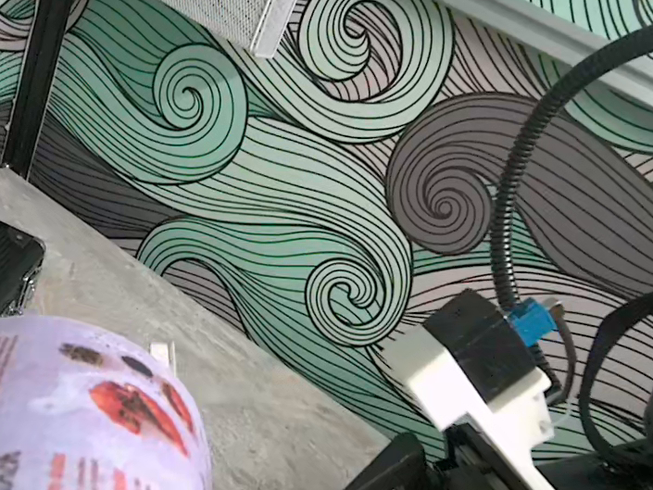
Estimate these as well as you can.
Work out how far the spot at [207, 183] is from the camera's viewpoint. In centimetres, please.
76.9 centimetres

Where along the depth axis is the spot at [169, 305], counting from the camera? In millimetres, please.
702 millimetres

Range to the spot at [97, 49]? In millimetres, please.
765 millimetres

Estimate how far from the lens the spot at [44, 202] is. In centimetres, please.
74.4 centimetres

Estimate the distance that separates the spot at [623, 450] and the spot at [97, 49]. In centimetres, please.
70.1 centimetres

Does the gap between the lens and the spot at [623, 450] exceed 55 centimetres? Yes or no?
no

